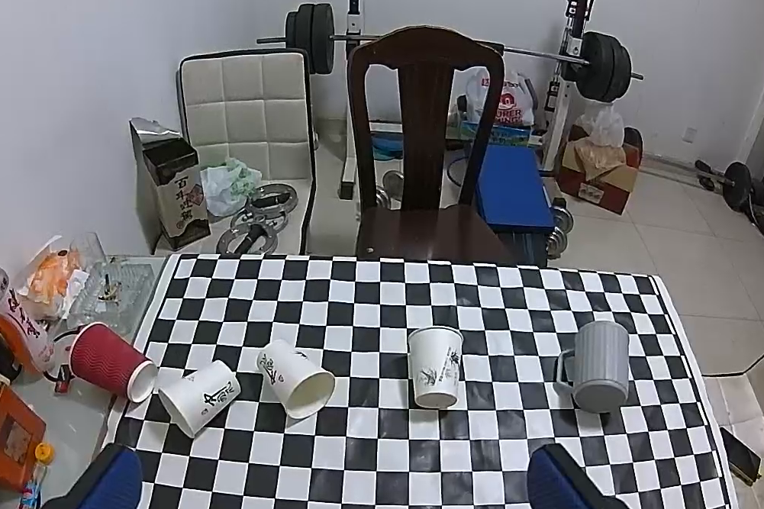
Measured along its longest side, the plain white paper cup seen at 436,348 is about 97 mm.
